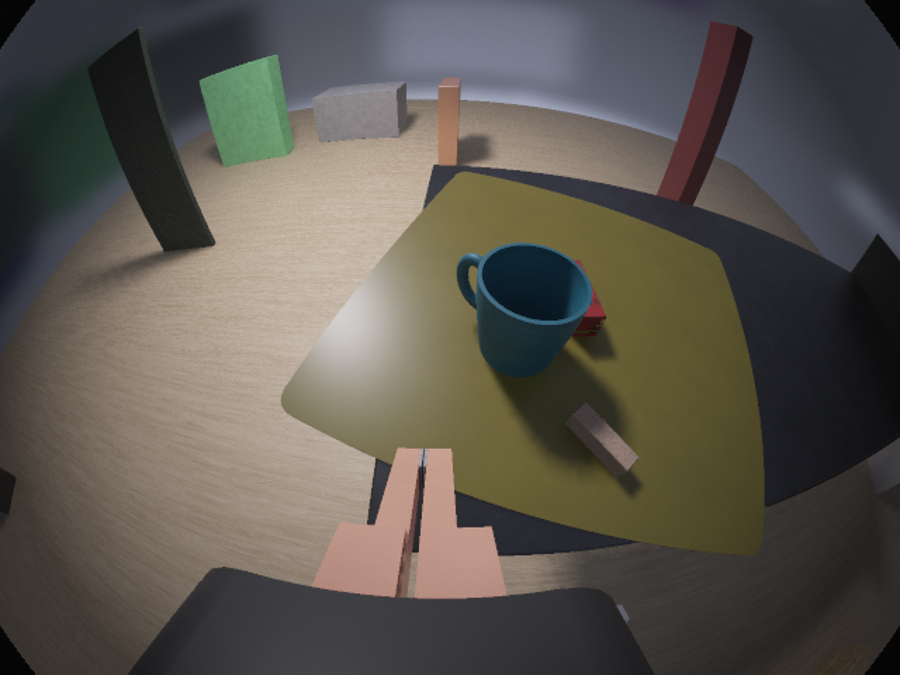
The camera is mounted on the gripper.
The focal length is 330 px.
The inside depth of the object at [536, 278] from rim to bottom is 6.9 cm.
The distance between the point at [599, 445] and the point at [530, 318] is 12.5 cm.
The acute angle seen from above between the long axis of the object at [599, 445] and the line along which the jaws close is 54 deg.
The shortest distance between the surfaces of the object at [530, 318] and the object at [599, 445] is 4.1 cm.
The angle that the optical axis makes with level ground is 53 deg.
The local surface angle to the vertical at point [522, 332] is 3 deg.
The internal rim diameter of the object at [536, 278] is 7.4 cm.
